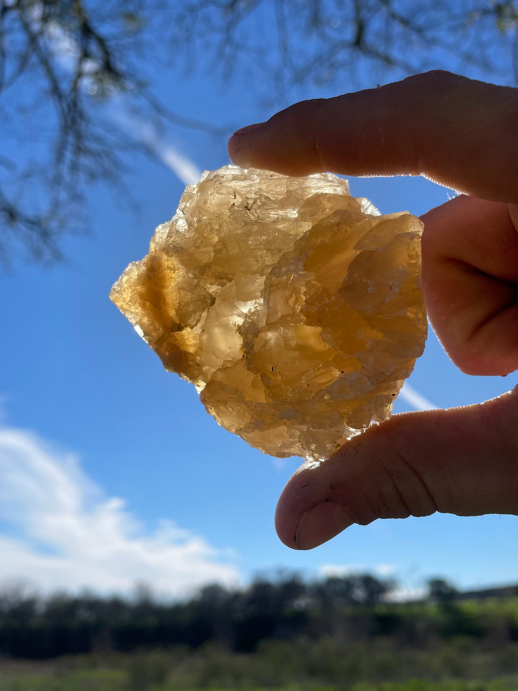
What distance separates the golden calcite specimen at (281, 307) from the camera, in cm? Number only. -> 12.8
The golden calcite specimen at (281, 307) width, in cm? Number only. -> 5.7
